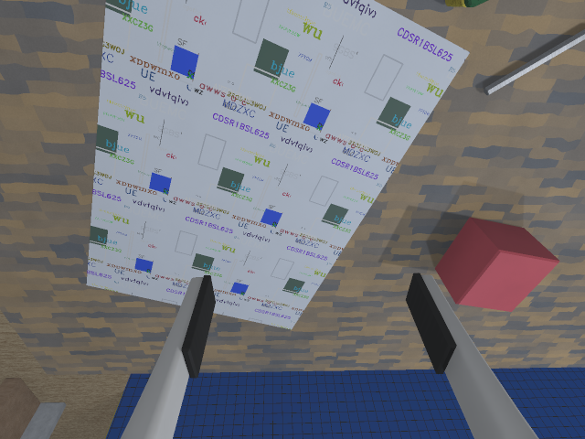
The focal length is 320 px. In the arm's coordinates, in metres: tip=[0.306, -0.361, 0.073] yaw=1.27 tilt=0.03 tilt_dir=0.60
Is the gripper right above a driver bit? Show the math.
Driver bit: at (535, 62)
Where the gripper would land: (291, 126)
Error right in the picture ≈ 0.155 m
Error up in the picture ≈ 0.042 m
Picture right, in the arm's axes = (cos(yaw), sin(yaw)) = (cos(1.27), sin(1.27)) = (0.296, 0.955)
Picture up, in the arm's axes = (-sin(yaw), cos(yaw)) = (-0.955, 0.296)
Move = error right × picture right + error up × picture up = 0.155 × (0.296, 0.955) + 0.042 × (-0.955, 0.296) = (0.006, 0.160) m
New position = tip + move = (0.306, -0.361) + (0.006, 0.160) = (0.312, -0.201) m
Distance to move = √(0.006² + 0.160²) = 0.160 m
Lined up (within 0.02 m)? 0.160 ≥ 0.02, so no
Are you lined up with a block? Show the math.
Block: at (494, 265)
Where the gripper would land: (291, 126)
Error right in the picture ≈ 0.155 m
Error up in the picture ≈ -0.094 m
Picture right, in the arm's axes = (cos(yaw), sin(yaw)) = (cos(1.27), sin(1.27)) = (0.296, 0.955)
Picture up, in the arm's axes = (-sin(yaw), cos(yaw)) = (-0.955, 0.296)
Move = error right × picture right + error up × picture up = 0.155 × (0.296, 0.955) + (-0.094) × (-0.955, 0.296) = (0.136, 0.120) m
New position = tip + move = (0.306, -0.361) + (0.136, 0.120) = (0.442, -0.241) m
Distance to move = √(0.136² + 0.120²) = 0.181 m
Lined up (within 0.02 m)? 0.181 ≥ 0.02, so no
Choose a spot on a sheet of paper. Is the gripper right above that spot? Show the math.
Sheet of paper: at (250, 142)
Where the gripper would land: (291, 126)
Error right in the picture ≈ -0.028 m
Error up in the picture ≈ -0.010 m
Picture right, in the arm's axes = (cos(yaw), sin(yaw)) = (cos(1.27), sin(1.27)) = (0.296, 0.955)
Picture up, in the arm's axes = (-sin(yaw), cos(yaw)) = (-0.955, 0.296)
Move = error right × picture right + error up × picture up = -0.028 × (0.296, 0.955) + (-0.010) × (-0.955, 0.296) = (0.001, -0.030) m
New position = tip + move = (0.306, -0.361) + (0.001, -0.030) = (0.307, -0.391) m
Distance to move = √(0.001² + (-0.030)²) = 0.030 m
Lined up (within 0.02 m)? 0.030 ≥ 0.02, so no
